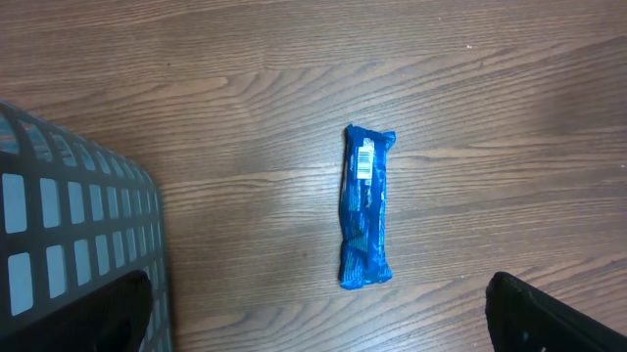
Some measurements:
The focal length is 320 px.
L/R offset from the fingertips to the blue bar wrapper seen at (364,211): right by 6 cm
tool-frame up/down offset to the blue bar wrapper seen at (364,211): down by 12 cm
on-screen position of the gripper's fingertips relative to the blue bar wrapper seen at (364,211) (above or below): below
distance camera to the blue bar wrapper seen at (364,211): 37 cm
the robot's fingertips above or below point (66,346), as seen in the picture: above
